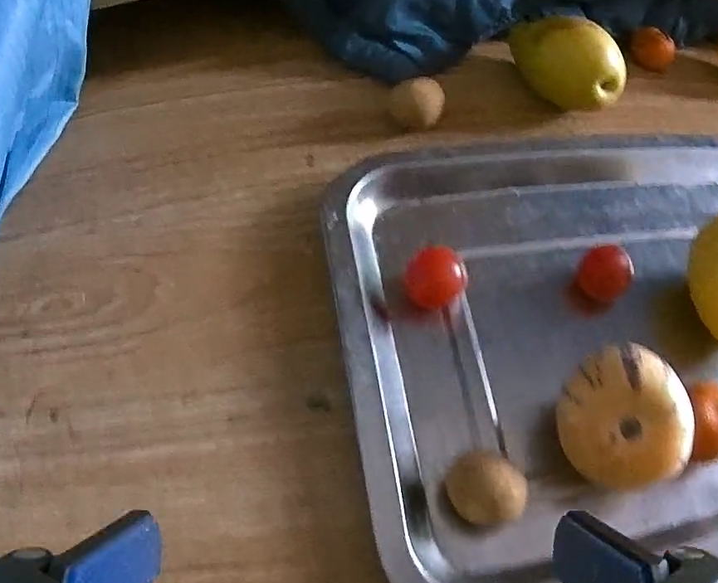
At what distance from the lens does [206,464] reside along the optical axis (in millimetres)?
221

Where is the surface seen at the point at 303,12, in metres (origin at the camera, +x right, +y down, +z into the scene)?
(-0.032, -0.163, 0.331)

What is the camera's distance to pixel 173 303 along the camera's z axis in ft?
0.848

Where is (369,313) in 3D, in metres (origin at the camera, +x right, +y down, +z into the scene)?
(0.004, 0.009, 0.241)

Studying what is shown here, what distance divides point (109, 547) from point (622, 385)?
0.538 feet

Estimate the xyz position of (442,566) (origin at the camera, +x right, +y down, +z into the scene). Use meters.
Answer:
(0.029, 0.096, 0.198)

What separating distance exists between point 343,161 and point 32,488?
0.678 ft

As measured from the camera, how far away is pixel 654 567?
88mm

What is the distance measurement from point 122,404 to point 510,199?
0.197 meters

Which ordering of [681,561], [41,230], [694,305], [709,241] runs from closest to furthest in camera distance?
[681,561] < [709,241] < [694,305] < [41,230]

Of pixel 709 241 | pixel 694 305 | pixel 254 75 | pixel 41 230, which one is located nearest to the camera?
pixel 709 241

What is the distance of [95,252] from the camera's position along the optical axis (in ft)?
0.897

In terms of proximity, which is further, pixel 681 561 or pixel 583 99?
pixel 583 99

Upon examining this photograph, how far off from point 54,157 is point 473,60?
245 millimetres

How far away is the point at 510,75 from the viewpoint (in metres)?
0.335

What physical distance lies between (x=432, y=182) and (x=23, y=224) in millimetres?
208

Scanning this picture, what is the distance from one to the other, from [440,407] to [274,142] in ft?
0.527

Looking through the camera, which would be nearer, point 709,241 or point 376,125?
point 709,241

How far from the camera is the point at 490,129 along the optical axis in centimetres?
31.2

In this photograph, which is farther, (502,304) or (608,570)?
(502,304)

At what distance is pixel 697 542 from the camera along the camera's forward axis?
191mm

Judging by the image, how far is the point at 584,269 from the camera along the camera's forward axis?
9.86 inches

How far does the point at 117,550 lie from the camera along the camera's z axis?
102 mm
